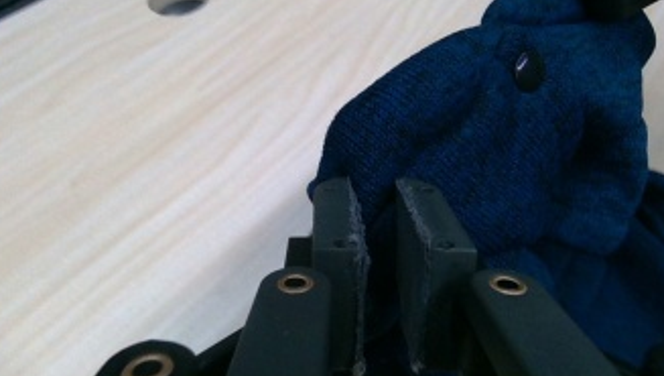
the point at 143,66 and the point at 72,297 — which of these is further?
the point at 143,66

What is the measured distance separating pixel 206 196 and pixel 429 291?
0.20 meters

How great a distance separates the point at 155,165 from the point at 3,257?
0.298 ft

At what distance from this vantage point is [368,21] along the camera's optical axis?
339mm

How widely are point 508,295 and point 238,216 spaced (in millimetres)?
195

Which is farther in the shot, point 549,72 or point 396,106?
point 549,72

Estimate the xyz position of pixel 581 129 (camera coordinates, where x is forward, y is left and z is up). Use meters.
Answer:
(0.134, -0.076, 0.018)

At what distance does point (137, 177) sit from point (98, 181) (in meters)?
0.02

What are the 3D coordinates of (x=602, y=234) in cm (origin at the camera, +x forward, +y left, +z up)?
(15.8, -9.8, -1.7)

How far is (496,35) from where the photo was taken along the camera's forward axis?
112mm

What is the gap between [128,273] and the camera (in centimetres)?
22.6

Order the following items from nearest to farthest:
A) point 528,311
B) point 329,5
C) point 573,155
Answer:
point 528,311
point 573,155
point 329,5

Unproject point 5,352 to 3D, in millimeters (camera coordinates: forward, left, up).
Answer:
(206, 154, -77)

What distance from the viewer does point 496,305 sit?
0.209 ft

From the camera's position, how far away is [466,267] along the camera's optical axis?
0.07 metres

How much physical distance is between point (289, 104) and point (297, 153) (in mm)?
41

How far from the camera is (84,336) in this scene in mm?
209

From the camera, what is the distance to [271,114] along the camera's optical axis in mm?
285

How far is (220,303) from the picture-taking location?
0.22m

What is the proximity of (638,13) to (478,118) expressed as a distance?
0.353 ft

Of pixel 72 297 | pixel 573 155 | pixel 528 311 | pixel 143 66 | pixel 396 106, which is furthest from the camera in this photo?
pixel 143 66

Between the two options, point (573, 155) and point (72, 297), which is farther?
point (72, 297)

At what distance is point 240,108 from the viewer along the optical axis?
288 millimetres
